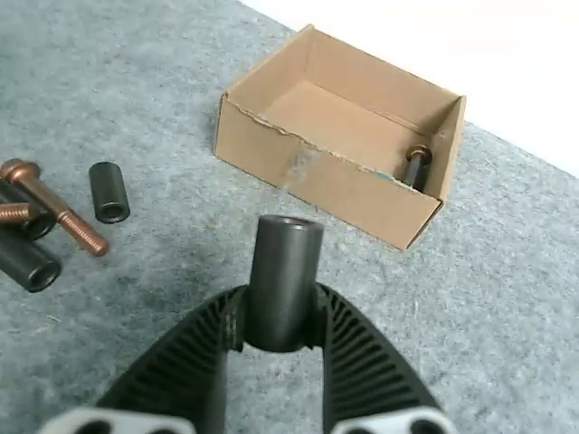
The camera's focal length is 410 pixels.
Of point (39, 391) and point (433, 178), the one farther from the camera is point (433, 178).
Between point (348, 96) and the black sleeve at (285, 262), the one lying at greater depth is point (348, 96).
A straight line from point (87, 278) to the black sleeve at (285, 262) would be 140 millimetres long.
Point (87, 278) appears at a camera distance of 203 millimetres.
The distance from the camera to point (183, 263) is 223 millimetres.
